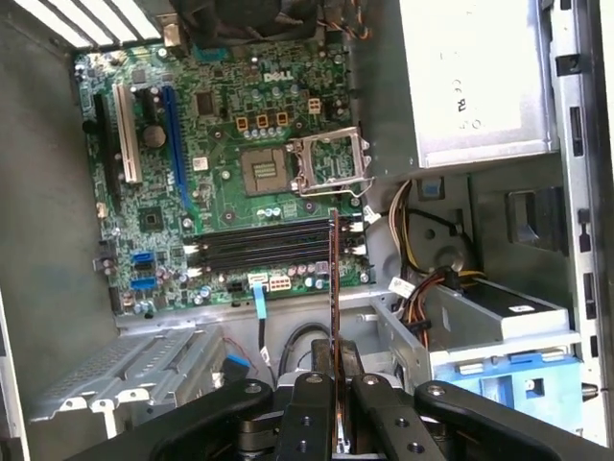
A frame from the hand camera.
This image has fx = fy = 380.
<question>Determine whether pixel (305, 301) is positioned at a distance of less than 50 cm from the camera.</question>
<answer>Yes</answer>
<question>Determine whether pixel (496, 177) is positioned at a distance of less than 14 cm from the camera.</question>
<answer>No</answer>
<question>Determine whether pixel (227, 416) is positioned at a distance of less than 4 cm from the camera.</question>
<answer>No</answer>
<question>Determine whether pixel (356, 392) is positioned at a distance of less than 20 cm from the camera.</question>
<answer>Yes</answer>
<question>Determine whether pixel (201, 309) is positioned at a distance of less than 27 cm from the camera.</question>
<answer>No</answer>
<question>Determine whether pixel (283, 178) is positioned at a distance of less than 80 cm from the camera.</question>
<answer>Yes</answer>
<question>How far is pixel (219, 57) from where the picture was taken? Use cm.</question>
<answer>34.1</answer>
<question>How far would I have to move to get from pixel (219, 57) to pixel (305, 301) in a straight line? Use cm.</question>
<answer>24.0</answer>
